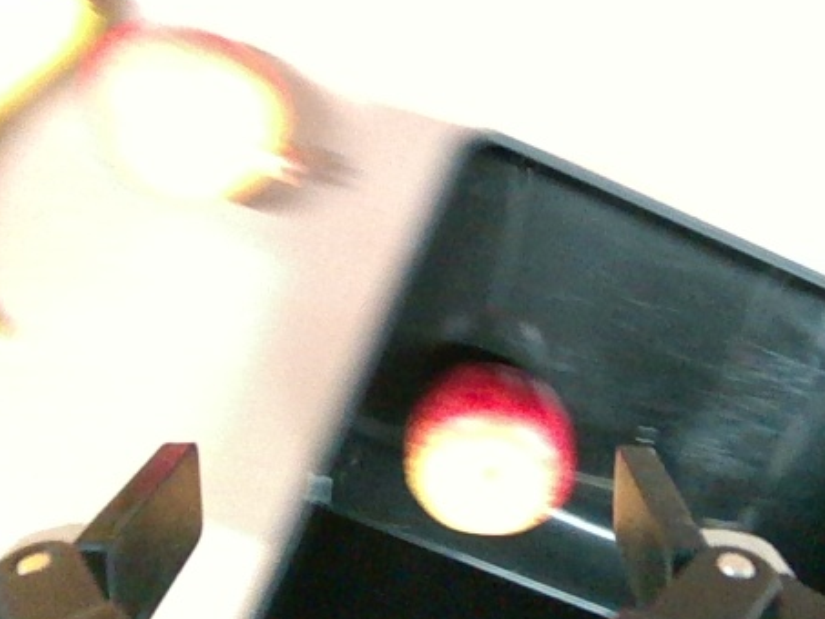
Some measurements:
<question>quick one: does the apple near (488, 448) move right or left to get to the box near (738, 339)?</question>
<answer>Right</answer>
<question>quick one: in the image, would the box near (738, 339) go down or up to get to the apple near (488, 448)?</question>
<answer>Down</answer>
